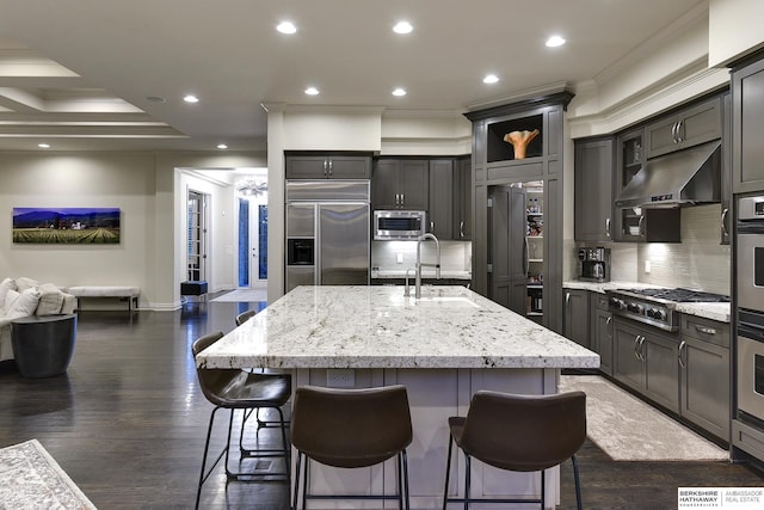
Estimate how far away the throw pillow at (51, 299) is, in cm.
488.3
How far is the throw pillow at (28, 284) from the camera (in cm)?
528.3
